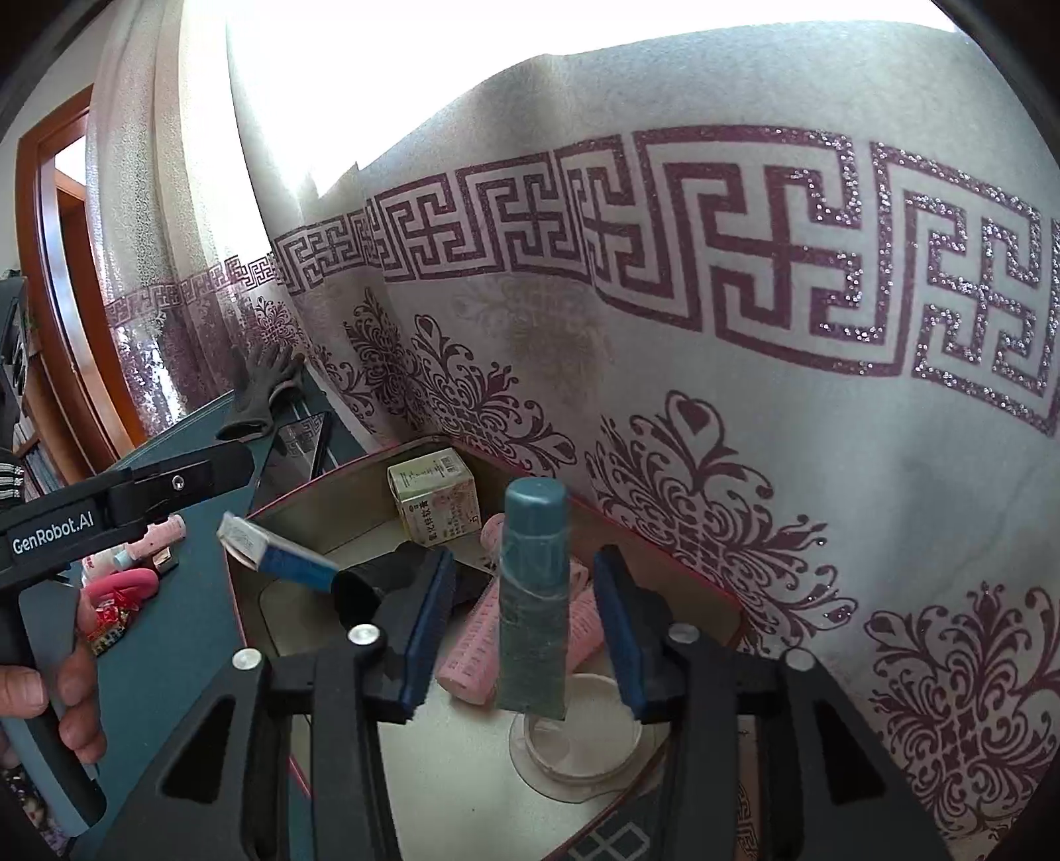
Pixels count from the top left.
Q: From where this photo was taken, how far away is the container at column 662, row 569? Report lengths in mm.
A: 176mm.
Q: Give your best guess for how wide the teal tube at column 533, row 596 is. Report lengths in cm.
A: 2cm.
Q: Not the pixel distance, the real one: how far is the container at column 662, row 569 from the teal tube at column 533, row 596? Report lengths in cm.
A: 10cm.
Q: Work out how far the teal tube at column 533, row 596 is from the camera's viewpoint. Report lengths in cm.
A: 10cm.
